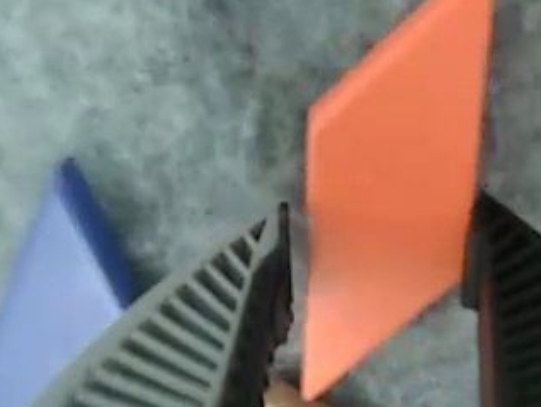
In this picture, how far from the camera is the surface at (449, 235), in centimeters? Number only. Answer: 11.6
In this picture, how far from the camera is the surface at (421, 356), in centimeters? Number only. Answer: 13.5
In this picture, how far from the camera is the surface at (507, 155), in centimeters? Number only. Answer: 11.9
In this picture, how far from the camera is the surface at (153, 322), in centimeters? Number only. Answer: 10.1
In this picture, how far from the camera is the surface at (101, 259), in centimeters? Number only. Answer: 12.6
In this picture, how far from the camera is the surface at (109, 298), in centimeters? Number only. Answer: 12.7
